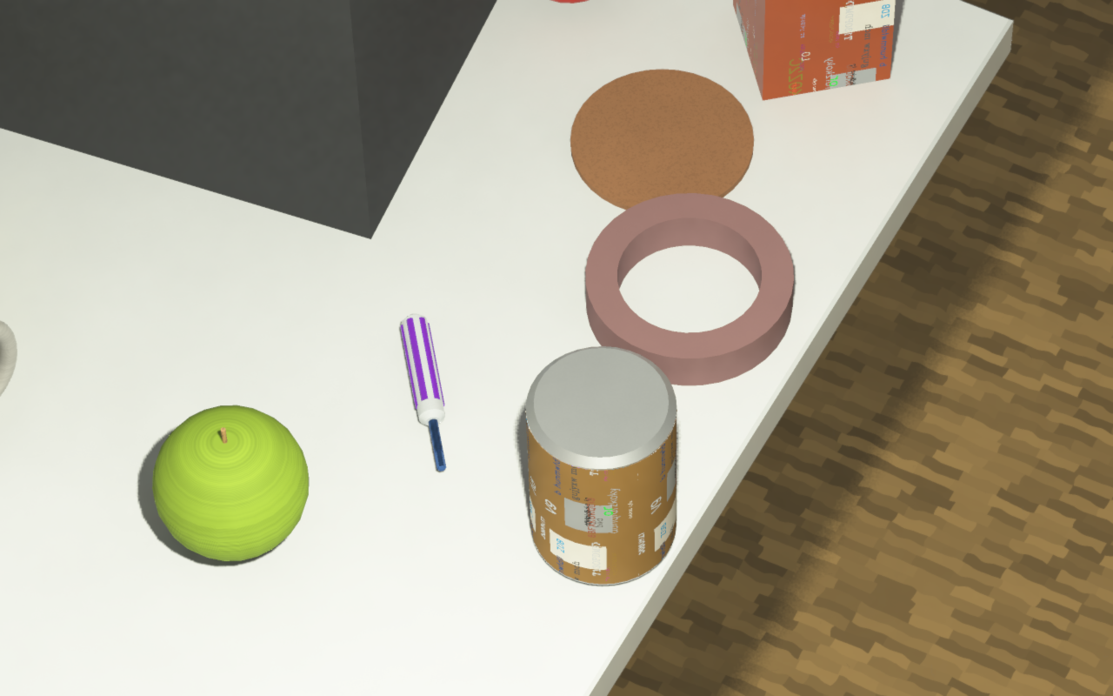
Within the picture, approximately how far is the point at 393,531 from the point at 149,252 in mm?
226

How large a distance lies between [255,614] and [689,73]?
1.361 ft

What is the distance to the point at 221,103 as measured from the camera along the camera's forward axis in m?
2.217

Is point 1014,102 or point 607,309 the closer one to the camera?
point 607,309

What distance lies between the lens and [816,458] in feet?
10.746

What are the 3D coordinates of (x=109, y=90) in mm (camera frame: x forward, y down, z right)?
(2246, -137, -238)

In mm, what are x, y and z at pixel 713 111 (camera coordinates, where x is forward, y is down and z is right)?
(2304, -129, 86)

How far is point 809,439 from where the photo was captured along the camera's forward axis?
328.6cm

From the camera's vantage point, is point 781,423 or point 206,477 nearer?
point 206,477

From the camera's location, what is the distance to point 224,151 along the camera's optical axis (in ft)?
7.380

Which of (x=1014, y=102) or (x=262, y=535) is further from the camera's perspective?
(x=1014, y=102)

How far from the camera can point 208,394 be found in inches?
86.72

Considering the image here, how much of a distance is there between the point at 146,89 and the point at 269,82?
8.3 cm

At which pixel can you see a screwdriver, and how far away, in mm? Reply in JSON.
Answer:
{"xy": [424, 378], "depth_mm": 2188}

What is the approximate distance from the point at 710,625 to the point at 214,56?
1102 mm

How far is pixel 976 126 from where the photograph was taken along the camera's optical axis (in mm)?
3470

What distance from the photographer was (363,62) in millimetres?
2157

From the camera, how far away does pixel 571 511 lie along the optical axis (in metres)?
2.075
